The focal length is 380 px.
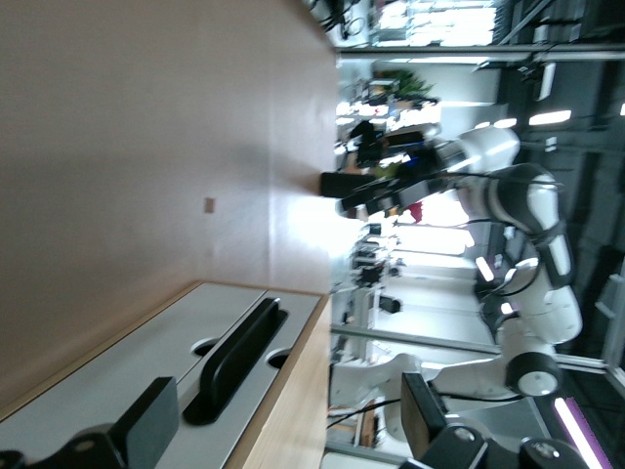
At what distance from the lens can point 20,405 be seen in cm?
30.7

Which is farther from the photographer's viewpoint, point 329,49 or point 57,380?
point 329,49

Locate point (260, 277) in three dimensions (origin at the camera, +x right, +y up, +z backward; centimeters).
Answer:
(-12.7, -8.7, -86.8)

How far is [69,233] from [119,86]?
0.166 metres

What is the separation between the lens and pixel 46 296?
336mm

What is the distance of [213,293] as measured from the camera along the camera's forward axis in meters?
0.537

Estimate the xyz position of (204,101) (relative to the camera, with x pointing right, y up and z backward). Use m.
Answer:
(-0.168, 0.209, -0.572)

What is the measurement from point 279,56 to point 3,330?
783mm

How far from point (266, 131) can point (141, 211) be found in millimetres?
444

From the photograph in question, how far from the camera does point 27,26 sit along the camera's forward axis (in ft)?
0.998

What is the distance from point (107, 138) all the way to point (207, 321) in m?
0.231

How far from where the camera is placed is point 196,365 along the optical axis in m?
0.362

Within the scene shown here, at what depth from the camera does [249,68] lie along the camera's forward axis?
0.721 meters

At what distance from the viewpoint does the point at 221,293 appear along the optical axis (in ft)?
1.763

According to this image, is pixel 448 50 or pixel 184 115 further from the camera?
pixel 448 50

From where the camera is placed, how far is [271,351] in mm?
392

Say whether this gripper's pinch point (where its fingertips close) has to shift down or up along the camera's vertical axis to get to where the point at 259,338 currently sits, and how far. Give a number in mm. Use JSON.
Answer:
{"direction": "down", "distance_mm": 43}

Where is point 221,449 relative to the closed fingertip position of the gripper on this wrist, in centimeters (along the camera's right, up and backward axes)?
(-5.7, -8.9, -10.4)

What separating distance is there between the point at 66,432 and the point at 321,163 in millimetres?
1235

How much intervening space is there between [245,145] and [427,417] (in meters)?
0.682

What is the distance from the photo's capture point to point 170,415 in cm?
14.4

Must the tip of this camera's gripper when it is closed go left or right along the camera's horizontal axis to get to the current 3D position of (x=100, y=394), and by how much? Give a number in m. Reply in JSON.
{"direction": "left", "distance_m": 0.175}

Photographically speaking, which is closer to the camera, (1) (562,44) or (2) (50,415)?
(2) (50,415)

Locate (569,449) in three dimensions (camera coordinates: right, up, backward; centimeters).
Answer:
(6.4, -5.3, -9.5)

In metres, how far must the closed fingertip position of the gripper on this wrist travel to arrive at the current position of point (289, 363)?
0.217

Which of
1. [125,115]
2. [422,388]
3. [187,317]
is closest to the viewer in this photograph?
[422,388]

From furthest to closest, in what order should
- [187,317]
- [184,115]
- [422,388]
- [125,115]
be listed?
[184,115] → [187,317] → [125,115] → [422,388]
